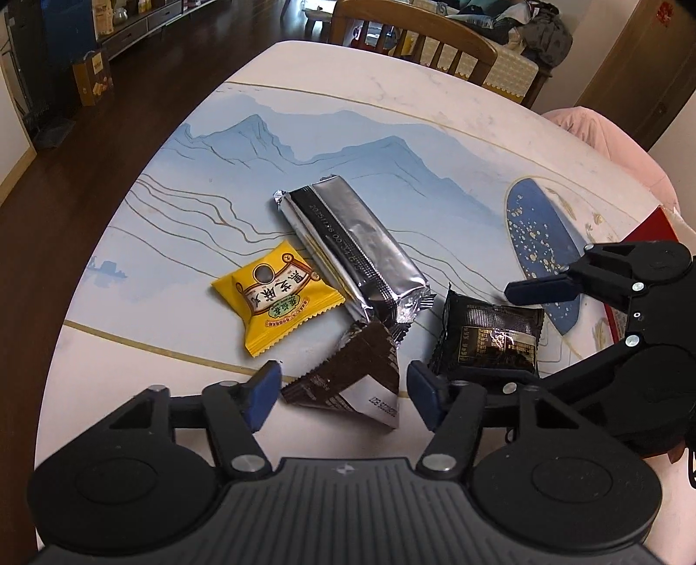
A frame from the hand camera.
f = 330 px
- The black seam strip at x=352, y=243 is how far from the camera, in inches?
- 7.5 in
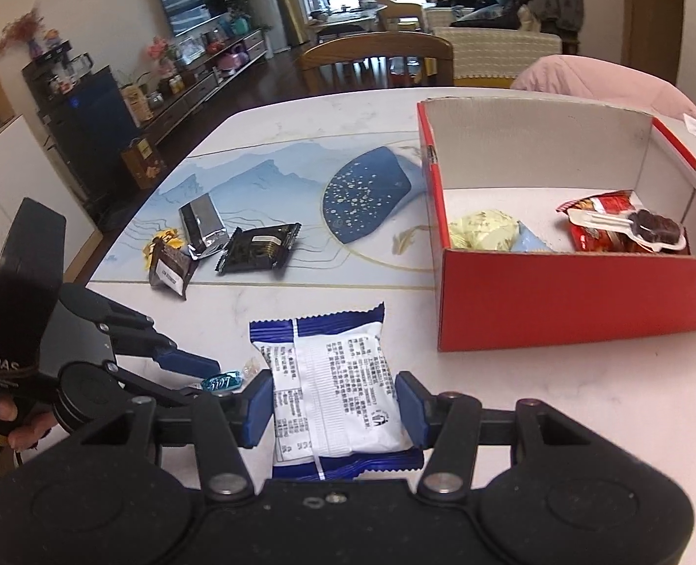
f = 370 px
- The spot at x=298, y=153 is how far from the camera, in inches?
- 20.1 in
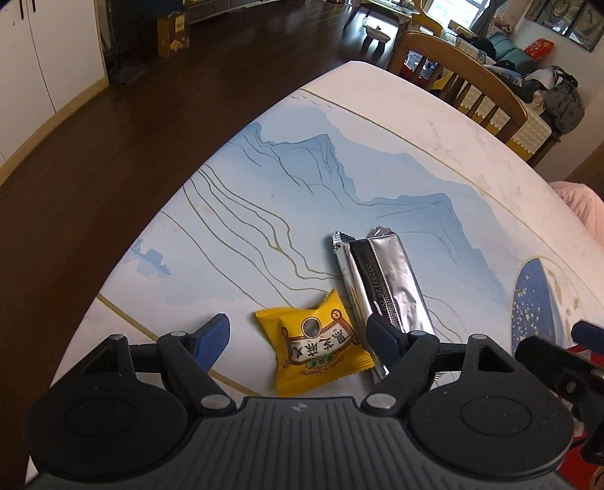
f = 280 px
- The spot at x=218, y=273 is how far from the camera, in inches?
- 7.0 in
